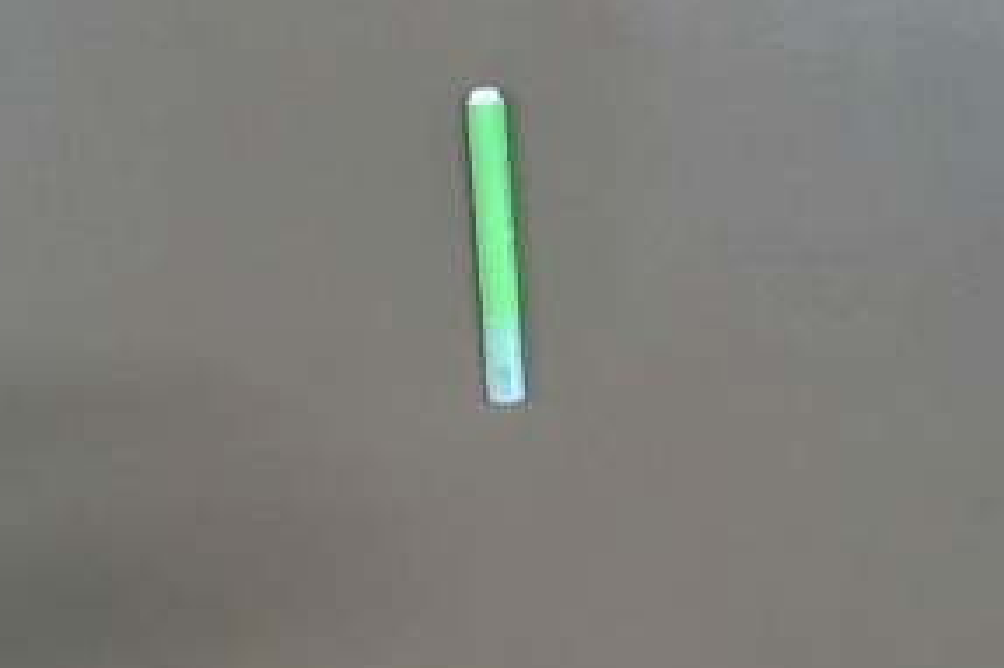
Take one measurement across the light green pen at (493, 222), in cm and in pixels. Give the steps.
Physical size: about 13.3 cm
Edges: (484, 88), (507, 402)
Size in the image = sqrt((507 - 484)^2 + (402 - 88)^2) = 315 px
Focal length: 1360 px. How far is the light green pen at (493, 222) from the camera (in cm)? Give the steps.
Depth = focal length * physical size / size in the image = 1360 * 13.3 / 315 = 57.4 cm
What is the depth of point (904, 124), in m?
0.568
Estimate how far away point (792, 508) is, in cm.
58.8
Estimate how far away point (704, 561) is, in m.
0.591
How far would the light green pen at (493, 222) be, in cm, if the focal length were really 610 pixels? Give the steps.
Depth = focal length * physical size / size in the image = 610 * 13.3 / 315 = 25.8 cm
